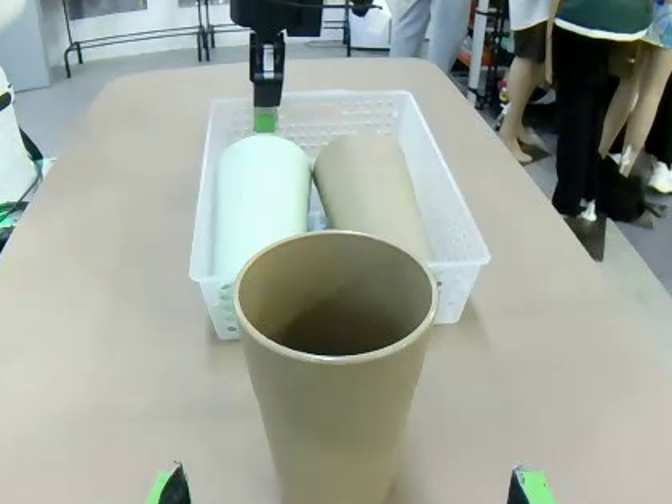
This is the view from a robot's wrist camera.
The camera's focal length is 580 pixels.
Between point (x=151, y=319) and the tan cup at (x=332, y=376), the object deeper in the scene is point (x=151, y=319).
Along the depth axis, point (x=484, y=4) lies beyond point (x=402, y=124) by 212.1 cm.
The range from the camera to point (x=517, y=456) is 35.1 cm.
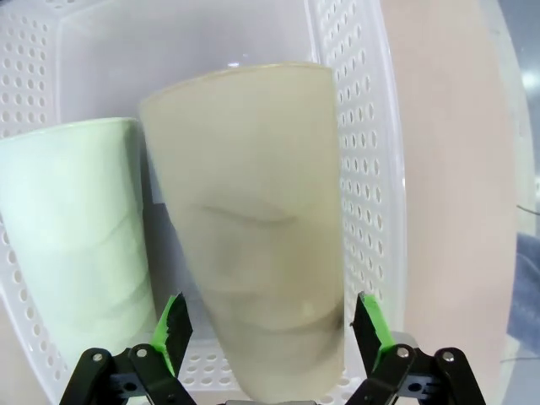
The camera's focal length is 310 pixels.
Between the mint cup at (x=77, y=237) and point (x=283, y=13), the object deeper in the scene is point (x=283, y=13).
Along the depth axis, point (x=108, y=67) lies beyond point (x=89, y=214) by 5.8 cm.
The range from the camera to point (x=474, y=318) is 20.5 cm.
